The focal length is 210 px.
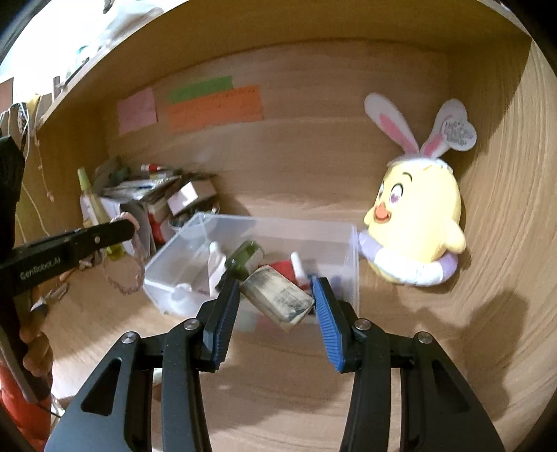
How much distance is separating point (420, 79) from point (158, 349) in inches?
16.38

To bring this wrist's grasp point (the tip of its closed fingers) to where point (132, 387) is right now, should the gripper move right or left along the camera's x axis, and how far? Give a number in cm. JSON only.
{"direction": "left", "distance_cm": 4.5}

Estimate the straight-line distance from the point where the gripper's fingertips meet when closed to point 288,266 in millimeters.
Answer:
195

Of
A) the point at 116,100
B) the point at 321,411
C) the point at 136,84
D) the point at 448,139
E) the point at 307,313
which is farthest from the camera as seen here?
the point at 116,100

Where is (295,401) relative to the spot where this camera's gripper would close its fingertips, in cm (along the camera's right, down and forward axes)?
(2.0, 13.6, 3.7)

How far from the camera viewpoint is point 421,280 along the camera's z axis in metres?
0.19

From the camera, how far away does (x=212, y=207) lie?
1.339 feet

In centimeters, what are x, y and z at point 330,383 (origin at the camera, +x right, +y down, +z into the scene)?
(5.8, 16.0, 17.9)

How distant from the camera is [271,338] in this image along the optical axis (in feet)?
0.75

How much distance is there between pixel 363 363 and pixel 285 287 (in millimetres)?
71

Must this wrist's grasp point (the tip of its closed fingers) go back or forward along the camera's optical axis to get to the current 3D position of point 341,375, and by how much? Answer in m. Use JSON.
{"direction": "forward", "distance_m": 0.055}

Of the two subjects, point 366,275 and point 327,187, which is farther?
point 327,187

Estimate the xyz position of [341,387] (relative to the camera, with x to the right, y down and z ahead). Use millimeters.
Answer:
(70, 163, 172)

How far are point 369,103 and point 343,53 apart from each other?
9.2 cm

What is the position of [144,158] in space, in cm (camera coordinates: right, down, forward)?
(-31.1, -17.6, 42.9)

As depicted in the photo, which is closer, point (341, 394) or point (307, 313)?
point (307, 313)

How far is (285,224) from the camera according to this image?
0.31m

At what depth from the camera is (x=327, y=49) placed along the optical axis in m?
0.23

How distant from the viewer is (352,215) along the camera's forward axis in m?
0.38

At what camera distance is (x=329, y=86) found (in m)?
0.27

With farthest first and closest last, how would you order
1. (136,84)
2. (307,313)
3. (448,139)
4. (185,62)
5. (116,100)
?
(116,100)
(136,84)
(185,62)
(448,139)
(307,313)

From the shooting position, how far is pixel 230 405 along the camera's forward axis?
0.541ft

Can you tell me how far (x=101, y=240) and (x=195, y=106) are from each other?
0.32m

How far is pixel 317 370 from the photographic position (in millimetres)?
194

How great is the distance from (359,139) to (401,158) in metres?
0.09

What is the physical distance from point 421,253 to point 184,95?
46.4 centimetres

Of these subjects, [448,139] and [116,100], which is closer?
[448,139]
